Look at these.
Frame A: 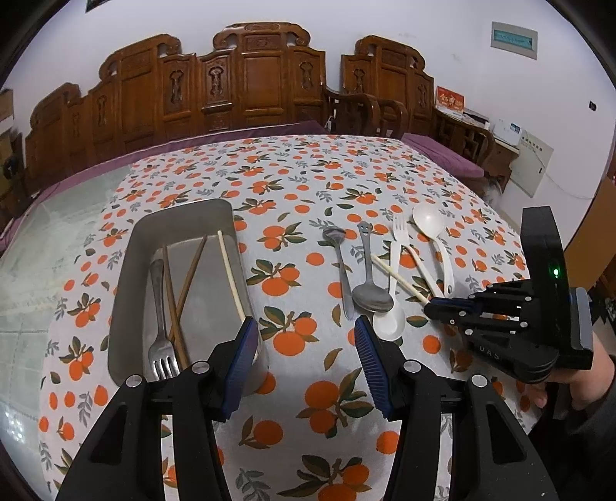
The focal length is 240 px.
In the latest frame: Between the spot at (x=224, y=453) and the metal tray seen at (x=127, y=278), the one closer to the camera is the spot at (x=224, y=453).
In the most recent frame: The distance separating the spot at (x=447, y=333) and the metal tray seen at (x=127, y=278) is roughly 329 millimeters.
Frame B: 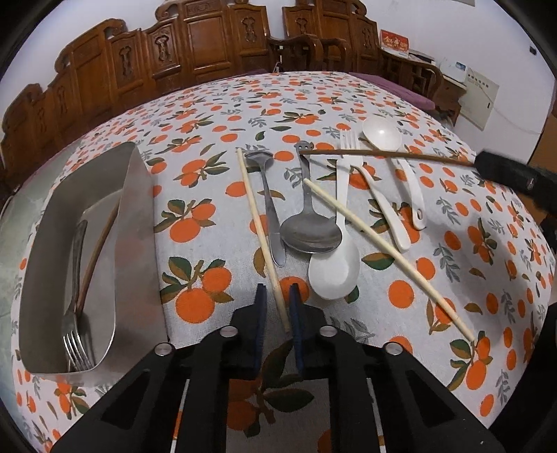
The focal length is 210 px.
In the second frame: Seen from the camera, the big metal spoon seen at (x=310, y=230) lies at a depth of 141 millimeters.
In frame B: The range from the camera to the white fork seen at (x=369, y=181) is 183 millimeters.
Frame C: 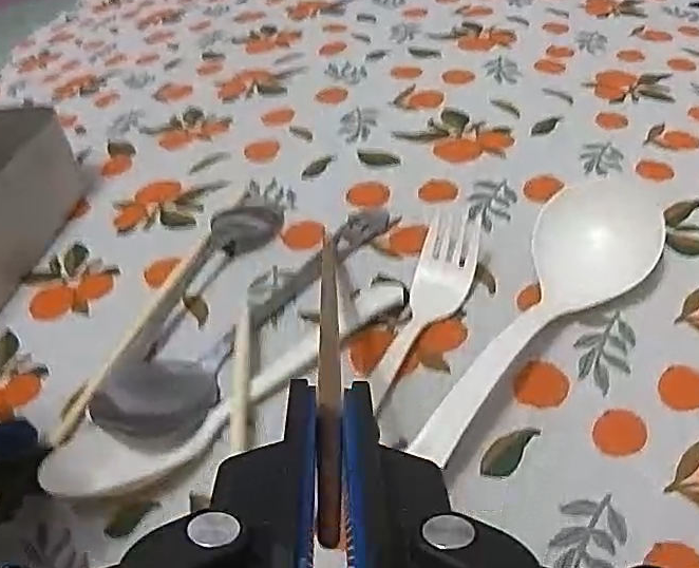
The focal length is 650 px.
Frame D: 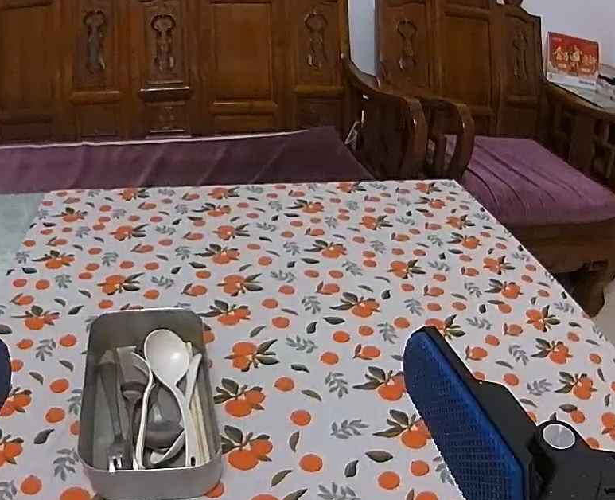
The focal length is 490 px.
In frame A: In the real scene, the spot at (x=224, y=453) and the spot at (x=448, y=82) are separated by 2071 millimeters, point to point.
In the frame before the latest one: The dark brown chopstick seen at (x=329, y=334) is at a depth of 142 millimeters.
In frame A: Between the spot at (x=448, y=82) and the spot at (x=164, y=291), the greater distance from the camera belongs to the spot at (x=448, y=82).
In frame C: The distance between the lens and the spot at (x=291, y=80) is 427 millimeters.
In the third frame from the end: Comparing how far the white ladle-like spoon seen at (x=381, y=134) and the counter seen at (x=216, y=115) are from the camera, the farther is the counter.
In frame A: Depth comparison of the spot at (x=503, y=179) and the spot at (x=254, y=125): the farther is the spot at (x=503, y=179).
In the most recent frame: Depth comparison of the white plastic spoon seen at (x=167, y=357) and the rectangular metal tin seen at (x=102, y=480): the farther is the white plastic spoon.
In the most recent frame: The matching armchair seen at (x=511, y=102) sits 1658 millimeters from the camera.
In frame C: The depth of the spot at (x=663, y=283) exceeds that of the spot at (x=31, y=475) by 48 millimeters.
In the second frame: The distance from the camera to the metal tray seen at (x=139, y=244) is 123 millimeters.
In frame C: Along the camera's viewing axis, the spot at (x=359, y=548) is 79 millimeters out.
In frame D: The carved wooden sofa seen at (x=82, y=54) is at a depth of 1312 millimeters.
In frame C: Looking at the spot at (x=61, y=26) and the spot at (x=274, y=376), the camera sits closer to the spot at (x=274, y=376).
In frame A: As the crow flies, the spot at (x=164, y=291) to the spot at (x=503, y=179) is 2021 millimeters.
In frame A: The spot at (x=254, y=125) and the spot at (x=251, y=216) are 1018 millimeters apart.
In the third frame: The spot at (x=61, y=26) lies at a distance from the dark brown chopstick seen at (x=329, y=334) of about 642 millimeters.
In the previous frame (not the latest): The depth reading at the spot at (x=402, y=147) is 345 millimeters.
